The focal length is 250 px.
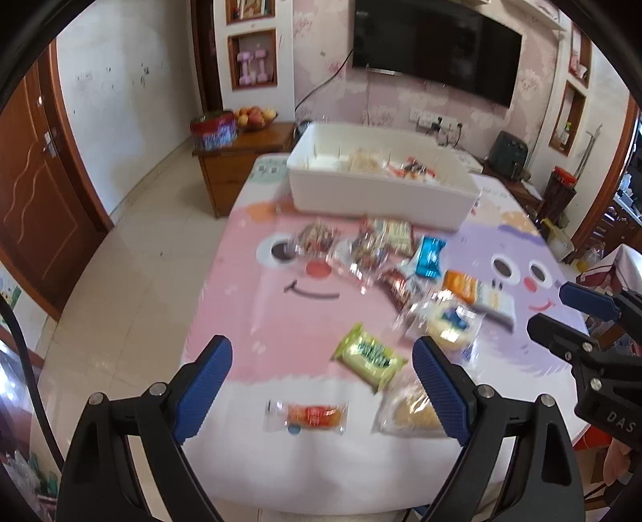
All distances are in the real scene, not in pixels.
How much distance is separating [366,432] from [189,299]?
1.096 meters

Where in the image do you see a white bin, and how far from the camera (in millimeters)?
[381, 193], 343 millimeters

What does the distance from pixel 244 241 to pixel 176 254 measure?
44.77 inches

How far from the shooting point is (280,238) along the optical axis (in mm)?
365

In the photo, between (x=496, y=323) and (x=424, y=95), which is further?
(x=424, y=95)

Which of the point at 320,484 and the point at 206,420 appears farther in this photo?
the point at 206,420

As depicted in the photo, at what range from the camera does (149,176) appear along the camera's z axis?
1817 mm

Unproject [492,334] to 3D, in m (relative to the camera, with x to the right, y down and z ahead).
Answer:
(0.228, 0.081, 0.259)

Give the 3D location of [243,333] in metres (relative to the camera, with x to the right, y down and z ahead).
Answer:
(-0.087, 0.070, 0.269)

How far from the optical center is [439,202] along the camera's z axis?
33.5 cm

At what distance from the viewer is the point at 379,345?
243 millimetres

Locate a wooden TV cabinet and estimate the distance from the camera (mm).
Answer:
(241, 161), 1110 mm

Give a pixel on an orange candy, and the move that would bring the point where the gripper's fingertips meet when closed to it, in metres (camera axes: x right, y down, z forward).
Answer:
[307,416], offset (-0.010, 0.094, 0.065)

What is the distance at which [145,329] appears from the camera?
95.1 centimetres

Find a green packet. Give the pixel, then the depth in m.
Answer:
(369,357), 0.234 m

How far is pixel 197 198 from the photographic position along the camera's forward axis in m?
1.597

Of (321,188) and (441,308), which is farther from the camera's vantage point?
(321,188)

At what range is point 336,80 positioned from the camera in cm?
115.6

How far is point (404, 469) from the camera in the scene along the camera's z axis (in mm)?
172

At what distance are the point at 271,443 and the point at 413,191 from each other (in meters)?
0.363

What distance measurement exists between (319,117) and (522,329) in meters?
1.565
